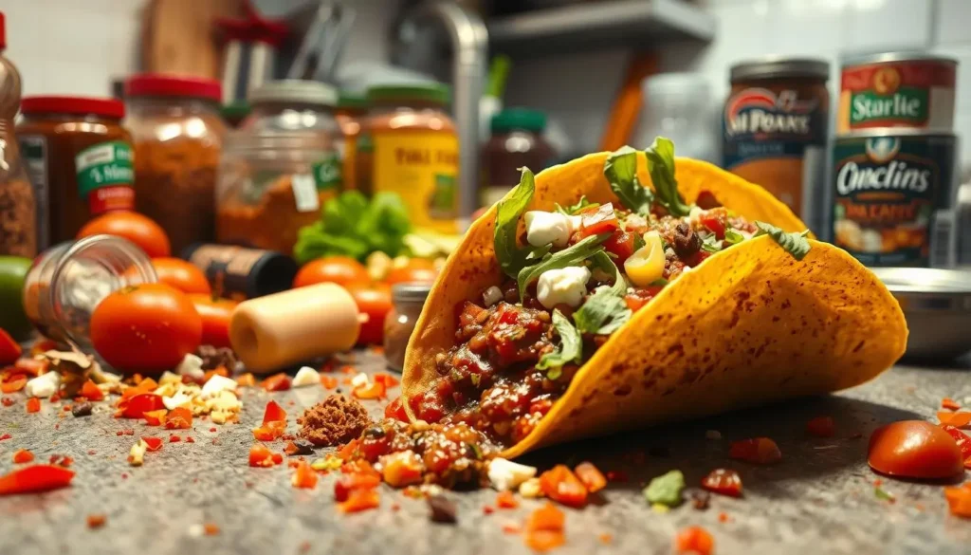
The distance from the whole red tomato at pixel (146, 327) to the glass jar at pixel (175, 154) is twenty-eight centimetres.
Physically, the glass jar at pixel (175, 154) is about fourteen centimetres in length.
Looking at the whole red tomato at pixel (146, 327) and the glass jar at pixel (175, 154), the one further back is the glass jar.
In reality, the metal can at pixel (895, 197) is eight centimetres wide.
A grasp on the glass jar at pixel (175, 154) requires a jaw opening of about seven centimetres.
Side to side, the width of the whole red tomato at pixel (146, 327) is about five centimetres.
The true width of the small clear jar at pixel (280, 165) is nine centimetres.
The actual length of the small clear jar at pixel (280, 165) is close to fourteen centimetres.
